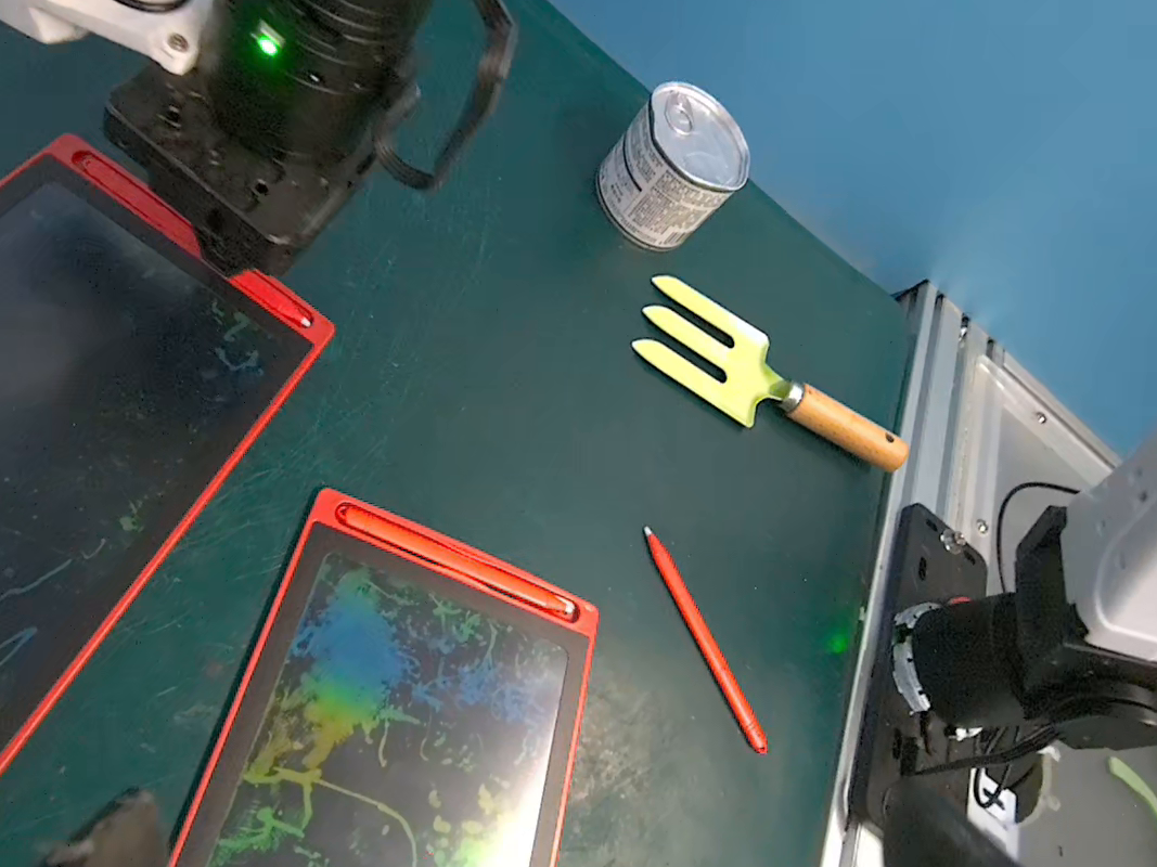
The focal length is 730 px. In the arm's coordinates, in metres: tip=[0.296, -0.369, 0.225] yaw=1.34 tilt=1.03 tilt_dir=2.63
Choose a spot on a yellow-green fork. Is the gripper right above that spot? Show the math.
Yellow-green fork: pixel (736, 364)
Going straight down, the gripper lands at: (282, 796)
Gap right in the picture ≈ 0.236 m
Gap up in the picture ≈ 0.217 m
Picture right, in the arm's axes = (cos(yaw), sin(yaw)) = (cos(1.34), sin(1.34)) = (0.229, 0.973)
Picture up, in the arm's axes = (-sin(yaw), cos(yaw)) = (-0.973, 0.229)
Move = gap right · picture right + gap up · picture up = 0.236 · (0.229, 0.973) + 0.217 · (-0.973, 0.229) = (-0.157, 0.279) m
Target = tip + move = (0.296, -0.369) + (-0.157, 0.279) = (0.139, -0.090) m
Distance to move = √((-0.157)² + 0.279²) = 0.320 m
Lined up (within 0.02 m)? 0.320 ≥ 0.02, so no
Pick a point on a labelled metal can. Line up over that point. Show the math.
Labelled metal can: pixel (675, 162)
Going straight down, the gripper lands at: (282, 796)
Gap right in the picture ≈ 0.161 m
Gap up in the picture ≈ 0.294 m
Picture right, in the arm's axes = (cos(yaw), sin(yaw)) = (cos(1.34), sin(1.34)) = (0.229, 0.973)
Picture up, in the arm's axes = (-sin(yaw), cos(yaw)) = (-0.973, 0.229)
Move = gap right · picture right + gap up · picture up = 0.161 · (0.229, 0.973) + 0.294 · (-0.973, 0.229) = (-0.249, 0.224) m
Target = tip + move = (0.296, -0.369) + (-0.249, 0.224) = (0.047, -0.145) m
Distance to move = √((-0.249)² + 0.224²) = 0.335 m
Already lined up (within 0.02 m)? 0.335 ≥ 0.02, so no
